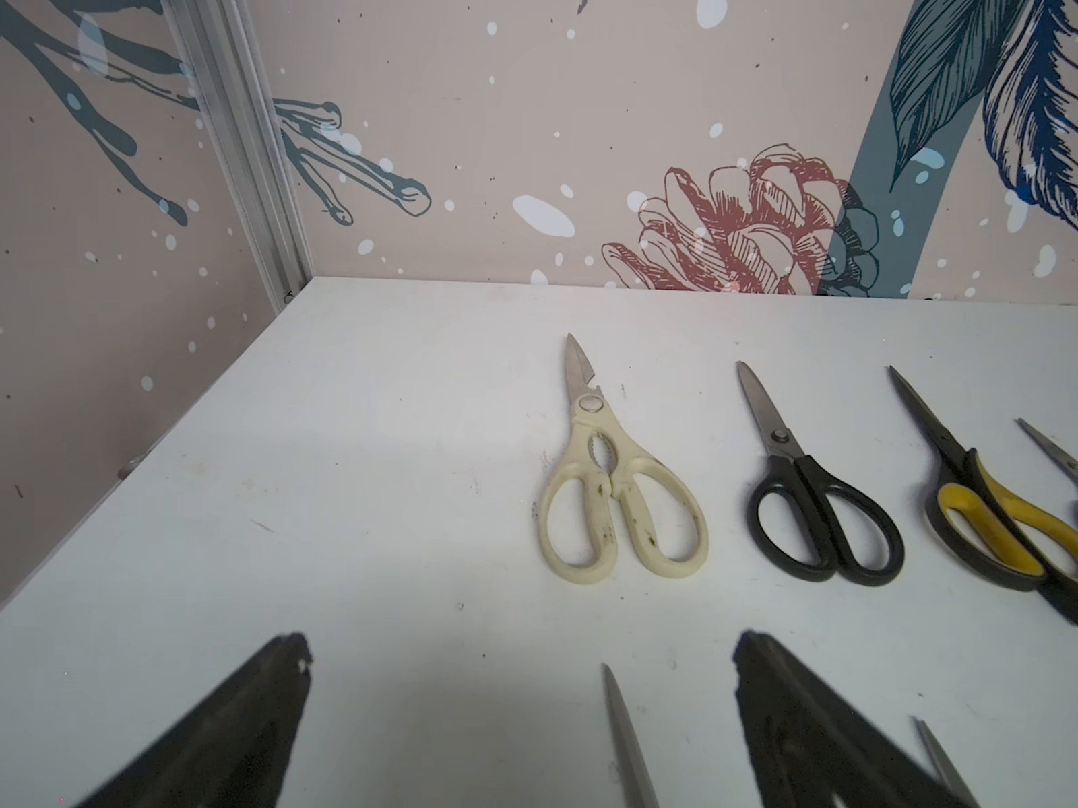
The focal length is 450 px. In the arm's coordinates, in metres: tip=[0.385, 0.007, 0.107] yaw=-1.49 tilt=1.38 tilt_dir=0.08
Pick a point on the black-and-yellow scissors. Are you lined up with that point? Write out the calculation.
Black-and-yellow scissors: at (967, 492)
Where the gripper would land, going straight down: (523, 797)
Offset right in the picture ~ 0.235 m
Offset up in the picture ~ 0.113 m
Picture right, in the arm's axes = (cos(yaw), sin(yaw)) = (cos(-1.49), sin(-1.49)) = (0.081, -0.997)
Picture up, in the arm's axes = (-sin(yaw), cos(yaw)) = (0.997, 0.081)
Move = offset right * picture right + offset up * picture up = 0.235 * (0.081, -0.997) + 0.113 * (0.997, 0.081) = (0.132, -0.225) m
Goal = tip + move = (0.385, 0.007) + (0.132, -0.225) = (0.517, -0.218) m
Length of the move = sqrt(0.132**2 + (-0.225)**2) = 0.261 m
Lined up (within 0.02 m)? 0.261 >= 0.02, so no
